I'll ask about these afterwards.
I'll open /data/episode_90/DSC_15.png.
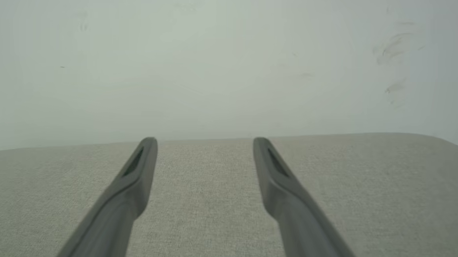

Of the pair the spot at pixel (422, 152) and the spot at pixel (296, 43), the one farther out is the spot at pixel (296, 43).
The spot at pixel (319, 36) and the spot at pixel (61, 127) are 79 centimetres apart.
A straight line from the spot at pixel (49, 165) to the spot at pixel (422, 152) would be 66 centimetres long.
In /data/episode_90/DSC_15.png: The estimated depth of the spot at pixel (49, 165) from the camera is 44 centimetres.
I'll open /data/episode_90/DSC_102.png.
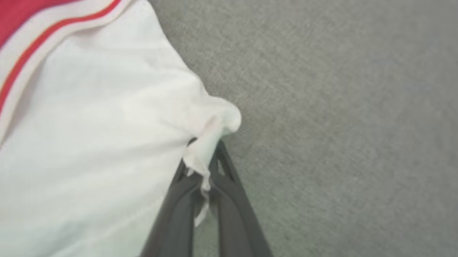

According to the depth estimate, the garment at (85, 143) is 11 centimetres from the camera.
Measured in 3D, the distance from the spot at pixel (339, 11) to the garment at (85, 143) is 17 centimetres.
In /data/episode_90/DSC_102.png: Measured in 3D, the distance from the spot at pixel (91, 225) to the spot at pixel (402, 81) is 20 centimetres.
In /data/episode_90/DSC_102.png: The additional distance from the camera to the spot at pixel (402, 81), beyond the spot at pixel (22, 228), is 7 centimetres.
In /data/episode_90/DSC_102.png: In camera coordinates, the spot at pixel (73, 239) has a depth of 11 centimetres.
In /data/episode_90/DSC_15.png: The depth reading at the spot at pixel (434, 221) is 27 centimetres.
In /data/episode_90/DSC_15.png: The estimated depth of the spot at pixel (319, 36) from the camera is 58 centimetres.
